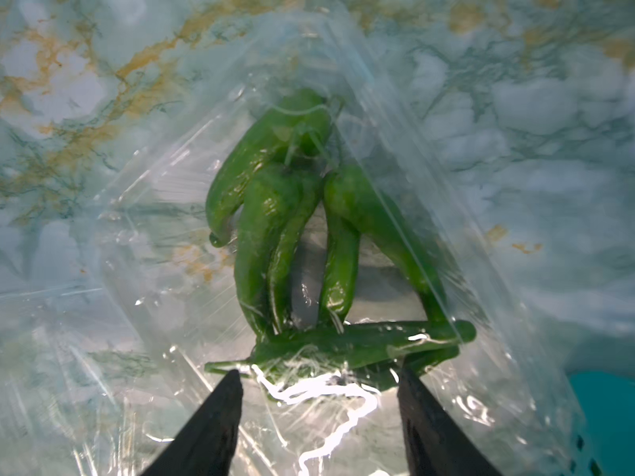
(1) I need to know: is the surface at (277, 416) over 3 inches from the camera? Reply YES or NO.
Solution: YES
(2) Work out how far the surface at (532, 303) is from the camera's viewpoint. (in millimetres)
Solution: 143 millimetres, roughly.
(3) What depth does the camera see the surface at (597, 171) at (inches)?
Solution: I'd estimate 5.1 inches.
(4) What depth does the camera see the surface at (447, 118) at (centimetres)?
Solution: About 13.5 centimetres from the camera.
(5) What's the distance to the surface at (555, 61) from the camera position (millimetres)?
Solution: About 124 millimetres from the camera.
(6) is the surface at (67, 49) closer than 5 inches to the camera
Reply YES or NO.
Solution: NO
